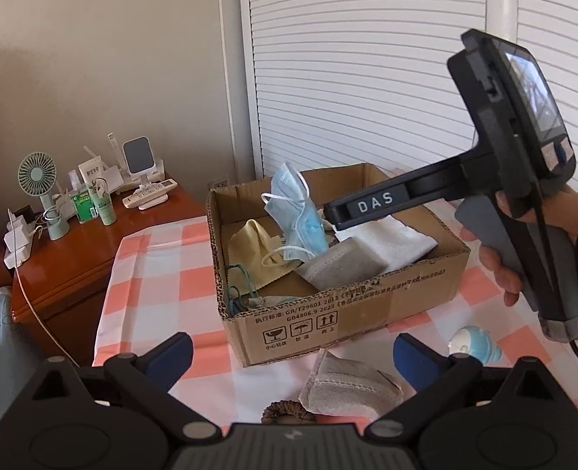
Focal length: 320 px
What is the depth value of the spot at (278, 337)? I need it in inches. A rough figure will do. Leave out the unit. 11
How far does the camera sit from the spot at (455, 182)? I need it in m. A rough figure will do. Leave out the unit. 0.16
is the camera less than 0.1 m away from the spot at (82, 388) yep
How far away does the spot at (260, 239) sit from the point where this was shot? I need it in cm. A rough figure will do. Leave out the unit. 39
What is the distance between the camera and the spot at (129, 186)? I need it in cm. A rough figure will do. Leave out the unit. 76
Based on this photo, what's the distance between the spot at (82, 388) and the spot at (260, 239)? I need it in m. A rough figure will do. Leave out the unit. 0.33
